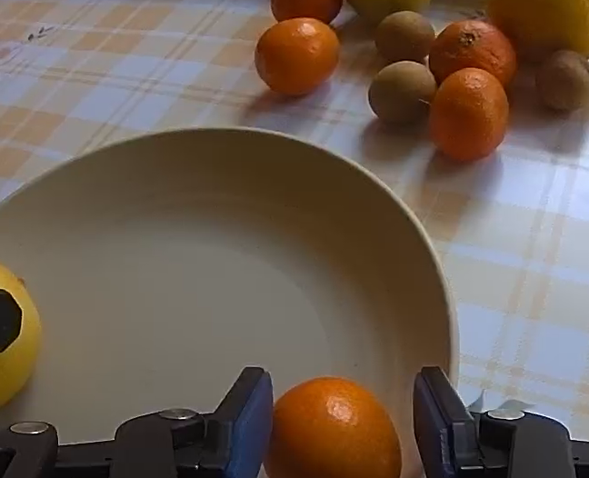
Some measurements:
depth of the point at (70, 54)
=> 384mm
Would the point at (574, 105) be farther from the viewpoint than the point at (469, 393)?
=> yes
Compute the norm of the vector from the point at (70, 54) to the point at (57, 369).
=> 224mm
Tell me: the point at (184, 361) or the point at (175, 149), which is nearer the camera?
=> the point at (184, 361)
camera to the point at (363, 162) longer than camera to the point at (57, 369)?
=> yes
